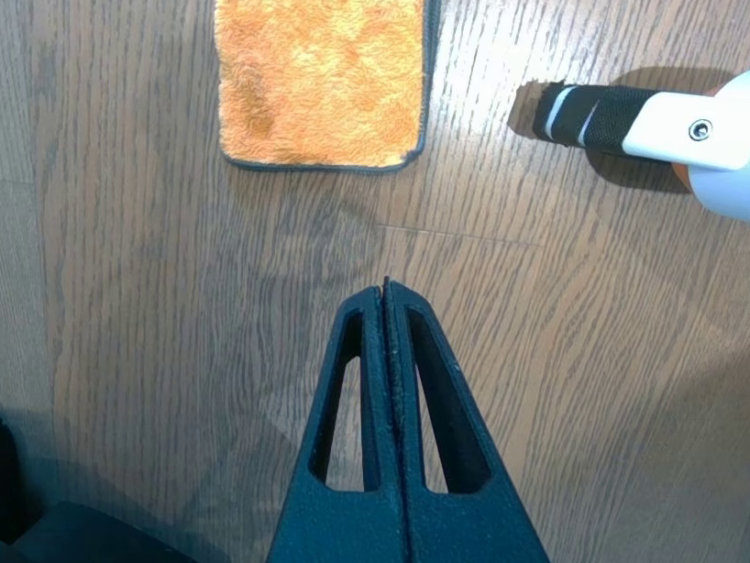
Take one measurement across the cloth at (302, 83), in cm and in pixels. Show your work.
Real span ≈ 14.1 cm
Edge pixels: (219, 83), (430, 83)
Span in pixels = 430 − 219 = 211 px
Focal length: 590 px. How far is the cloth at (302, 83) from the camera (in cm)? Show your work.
Depth = focal length × real span ÷ span in pixels = 590 × 14.1 ÷ 211 = 39.4 cm
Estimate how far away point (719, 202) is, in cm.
29.8
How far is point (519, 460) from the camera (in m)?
0.500
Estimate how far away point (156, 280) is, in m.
0.455
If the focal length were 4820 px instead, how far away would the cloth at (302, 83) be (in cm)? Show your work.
Depth = focal length × real span ÷ span in pixels = 4820 × 14.1 ÷ 211 = 322.1 cm
